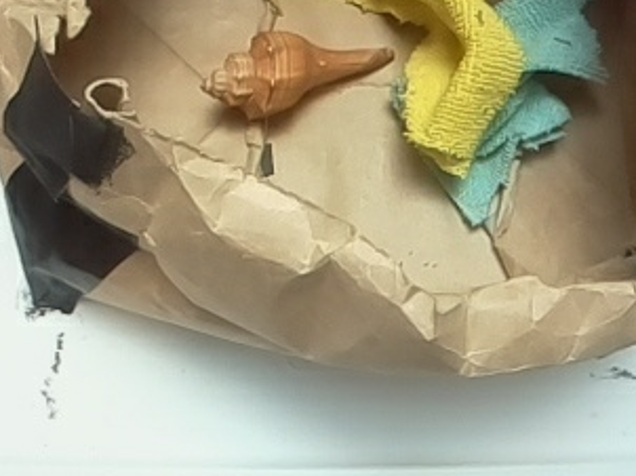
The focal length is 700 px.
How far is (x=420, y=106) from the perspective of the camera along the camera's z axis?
0.953 feet

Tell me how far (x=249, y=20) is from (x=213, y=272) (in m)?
0.163

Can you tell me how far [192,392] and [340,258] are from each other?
0.422 feet

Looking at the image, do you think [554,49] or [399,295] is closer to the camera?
[399,295]

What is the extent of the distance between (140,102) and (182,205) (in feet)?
0.457

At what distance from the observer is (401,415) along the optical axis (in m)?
0.282

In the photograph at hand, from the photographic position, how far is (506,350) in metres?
0.191

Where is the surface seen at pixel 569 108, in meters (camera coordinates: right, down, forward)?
(0.106, -0.055, 0.312)

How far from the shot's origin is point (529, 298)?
0.194 m

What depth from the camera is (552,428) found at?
285 millimetres

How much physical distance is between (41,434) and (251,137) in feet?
0.502

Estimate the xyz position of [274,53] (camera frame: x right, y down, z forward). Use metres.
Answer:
(-0.017, -0.072, 0.284)

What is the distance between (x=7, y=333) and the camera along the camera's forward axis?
0.280m

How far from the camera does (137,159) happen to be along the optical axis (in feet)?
0.586

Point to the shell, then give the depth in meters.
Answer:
[281,72], 0.284 meters

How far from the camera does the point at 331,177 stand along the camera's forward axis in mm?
304

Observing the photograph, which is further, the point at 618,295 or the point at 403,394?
the point at 403,394

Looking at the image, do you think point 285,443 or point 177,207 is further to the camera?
point 285,443
